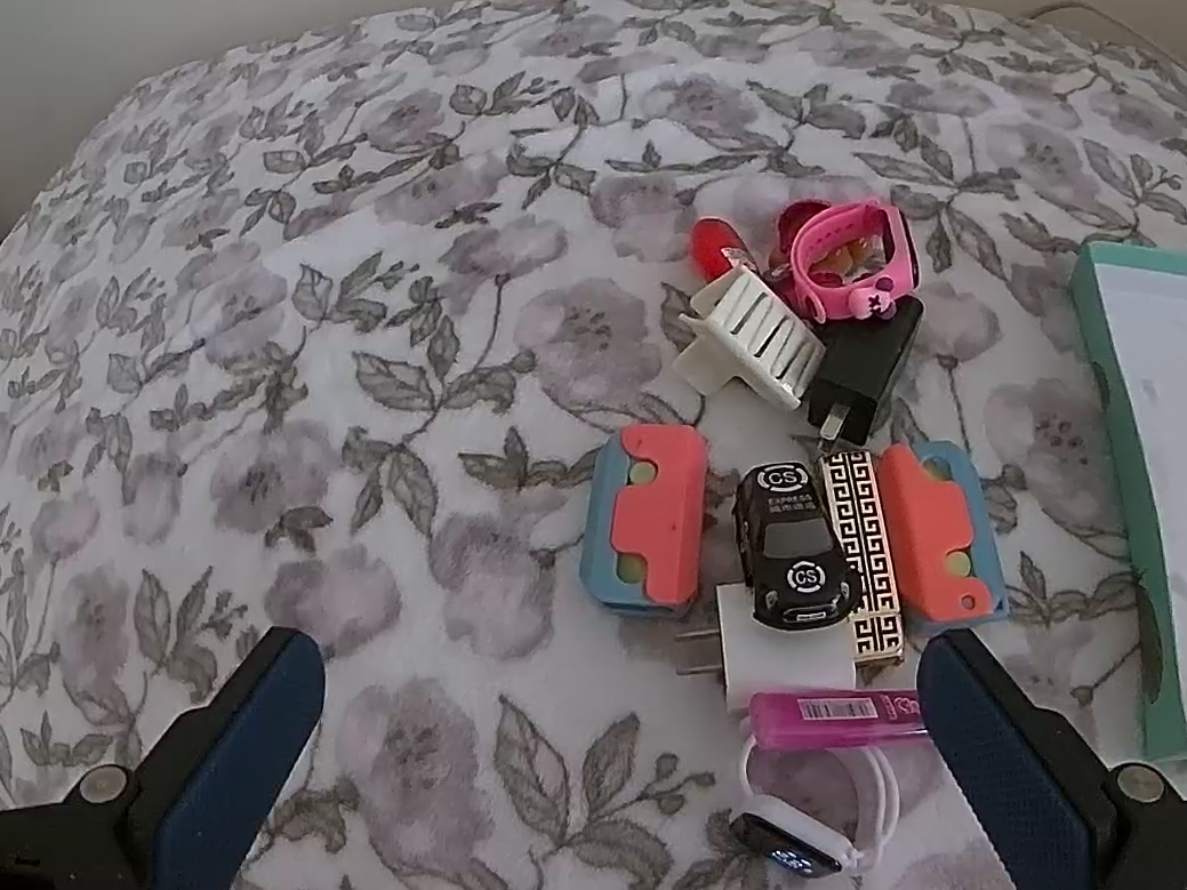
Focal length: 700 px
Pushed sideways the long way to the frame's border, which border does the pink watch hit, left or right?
left

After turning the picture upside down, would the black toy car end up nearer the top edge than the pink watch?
yes

